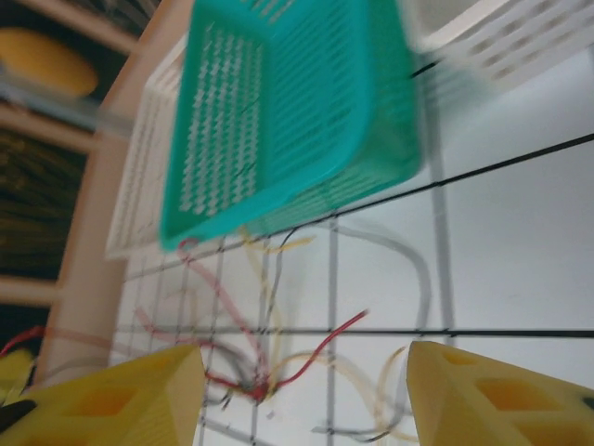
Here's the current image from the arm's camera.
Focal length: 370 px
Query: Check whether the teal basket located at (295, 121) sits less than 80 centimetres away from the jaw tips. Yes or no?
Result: Yes.
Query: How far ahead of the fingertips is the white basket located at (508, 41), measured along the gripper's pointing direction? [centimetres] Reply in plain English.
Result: To be level with the white basket located at (508, 41), the gripper must still advance 14.5 centimetres.
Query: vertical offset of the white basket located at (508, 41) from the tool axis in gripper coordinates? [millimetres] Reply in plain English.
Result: For the arm to point straight at the white basket located at (508, 41), its up/down shift in the gripper frame is 74 millimetres up.
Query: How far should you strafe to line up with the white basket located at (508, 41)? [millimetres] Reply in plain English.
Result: The left/right displacement of the white basket located at (508, 41) relative to the tool tip is 108 millimetres right.
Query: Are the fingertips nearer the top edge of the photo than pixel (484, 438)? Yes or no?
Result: Yes.
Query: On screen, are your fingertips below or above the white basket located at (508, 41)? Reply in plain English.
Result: The fingertips appear below the white basket located at (508, 41) in the photo.
